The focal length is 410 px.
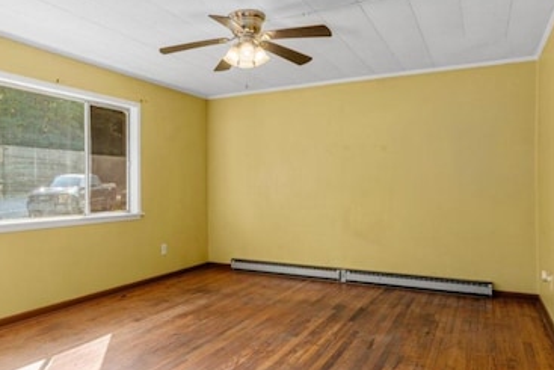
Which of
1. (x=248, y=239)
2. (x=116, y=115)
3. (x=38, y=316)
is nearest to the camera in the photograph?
(x=38, y=316)

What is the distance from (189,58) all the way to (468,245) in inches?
142

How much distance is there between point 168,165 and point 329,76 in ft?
7.64

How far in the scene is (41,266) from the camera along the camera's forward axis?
3661 mm

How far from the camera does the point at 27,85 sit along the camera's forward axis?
356 cm

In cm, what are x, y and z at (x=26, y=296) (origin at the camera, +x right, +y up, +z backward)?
(-228, -101, -352)

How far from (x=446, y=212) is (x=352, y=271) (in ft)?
4.17

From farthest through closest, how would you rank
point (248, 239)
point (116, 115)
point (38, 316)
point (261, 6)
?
point (248, 239), point (116, 115), point (38, 316), point (261, 6)

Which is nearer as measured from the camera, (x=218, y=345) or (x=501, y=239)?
(x=218, y=345)

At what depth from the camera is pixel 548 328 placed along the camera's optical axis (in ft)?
12.0

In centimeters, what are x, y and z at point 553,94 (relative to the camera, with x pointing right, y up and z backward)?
(215, 72, -355)

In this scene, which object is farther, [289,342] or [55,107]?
[55,107]

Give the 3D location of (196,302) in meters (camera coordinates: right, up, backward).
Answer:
(-0.85, -1.22, -4.22)

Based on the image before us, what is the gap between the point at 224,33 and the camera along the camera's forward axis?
3556 millimetres

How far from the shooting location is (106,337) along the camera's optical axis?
3.19 meters

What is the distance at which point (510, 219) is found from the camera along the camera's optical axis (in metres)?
4.67

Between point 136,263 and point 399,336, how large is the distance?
298cm

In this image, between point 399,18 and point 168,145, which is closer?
point 399,18

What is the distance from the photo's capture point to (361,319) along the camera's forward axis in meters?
3.86

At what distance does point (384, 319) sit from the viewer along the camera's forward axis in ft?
12.7

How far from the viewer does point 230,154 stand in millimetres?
5966

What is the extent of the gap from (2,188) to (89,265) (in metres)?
1.21

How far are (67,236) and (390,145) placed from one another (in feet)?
12.3
